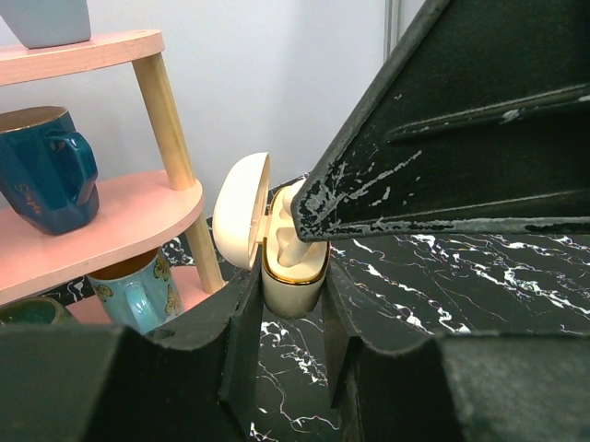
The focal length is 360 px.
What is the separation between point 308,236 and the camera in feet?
0.336

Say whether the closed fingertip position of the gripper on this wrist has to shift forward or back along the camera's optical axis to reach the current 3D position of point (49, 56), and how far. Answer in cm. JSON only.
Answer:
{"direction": "forward", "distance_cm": 10.3}

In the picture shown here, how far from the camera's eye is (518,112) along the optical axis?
0.230 ft

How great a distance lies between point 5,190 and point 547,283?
2.160 ft

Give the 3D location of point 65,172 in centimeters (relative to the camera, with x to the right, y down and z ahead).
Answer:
(-21.3, -4.8, 32.8)

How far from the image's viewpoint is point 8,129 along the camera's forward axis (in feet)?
0.974

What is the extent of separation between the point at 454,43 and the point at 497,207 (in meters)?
0.037

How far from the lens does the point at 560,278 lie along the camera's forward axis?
1.673 feet

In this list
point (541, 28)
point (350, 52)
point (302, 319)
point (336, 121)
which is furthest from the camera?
point (336, 121)

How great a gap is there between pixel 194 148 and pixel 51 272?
0.399 metres

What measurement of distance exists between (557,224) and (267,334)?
44.1 centimetres

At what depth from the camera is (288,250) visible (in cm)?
11.8

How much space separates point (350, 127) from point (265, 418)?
0.379 metres

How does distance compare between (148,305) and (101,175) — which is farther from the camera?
(101,175)

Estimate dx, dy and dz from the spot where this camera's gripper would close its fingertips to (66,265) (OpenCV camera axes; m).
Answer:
(-0.204, 0.018, 0.170)

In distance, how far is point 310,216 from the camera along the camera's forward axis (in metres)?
0.100

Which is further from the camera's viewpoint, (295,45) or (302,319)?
(295,45)

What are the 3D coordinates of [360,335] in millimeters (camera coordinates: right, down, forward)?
(13, 23, 74)

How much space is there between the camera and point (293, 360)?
1.447ft

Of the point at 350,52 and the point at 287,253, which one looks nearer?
the point at 287,253

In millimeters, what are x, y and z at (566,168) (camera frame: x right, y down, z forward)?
(57, -12, 74)

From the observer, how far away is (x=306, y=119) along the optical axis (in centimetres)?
81.1

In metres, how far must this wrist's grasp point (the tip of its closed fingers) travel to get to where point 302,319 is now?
0.363

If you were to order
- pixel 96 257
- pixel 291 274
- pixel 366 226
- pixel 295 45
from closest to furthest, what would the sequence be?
pixel 366 226
pixel 291 274
pixel 96 257
pixel 295 45

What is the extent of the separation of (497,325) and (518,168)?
0.453 metres

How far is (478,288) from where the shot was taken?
0.510m

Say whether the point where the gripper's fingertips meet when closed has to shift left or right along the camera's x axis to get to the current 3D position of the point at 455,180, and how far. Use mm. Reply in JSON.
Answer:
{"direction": "right", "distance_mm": 39}
